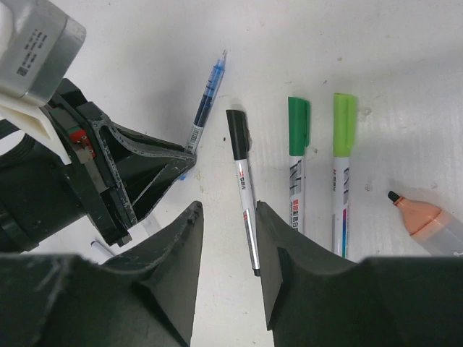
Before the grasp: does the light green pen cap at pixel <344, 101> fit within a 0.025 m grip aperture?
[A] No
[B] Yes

B

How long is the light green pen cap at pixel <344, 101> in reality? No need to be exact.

0.04 m

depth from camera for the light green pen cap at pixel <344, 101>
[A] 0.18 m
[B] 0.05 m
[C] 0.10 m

A

